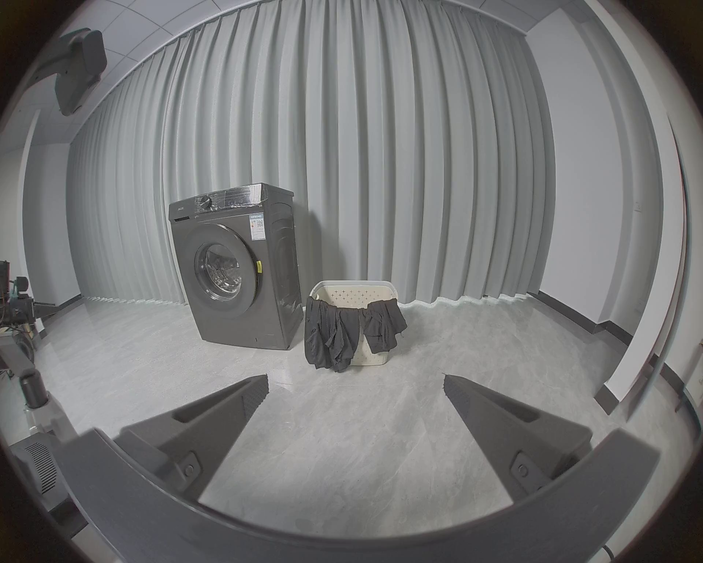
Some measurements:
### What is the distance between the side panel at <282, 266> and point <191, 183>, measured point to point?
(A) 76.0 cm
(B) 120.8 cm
B

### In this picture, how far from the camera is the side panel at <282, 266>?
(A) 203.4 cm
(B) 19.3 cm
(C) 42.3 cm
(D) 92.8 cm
D

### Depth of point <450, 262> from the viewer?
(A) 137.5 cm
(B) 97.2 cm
A

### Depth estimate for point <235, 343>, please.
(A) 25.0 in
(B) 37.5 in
B

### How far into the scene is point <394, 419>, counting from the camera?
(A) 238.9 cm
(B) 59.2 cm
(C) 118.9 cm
B

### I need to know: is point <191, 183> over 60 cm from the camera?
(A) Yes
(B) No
A

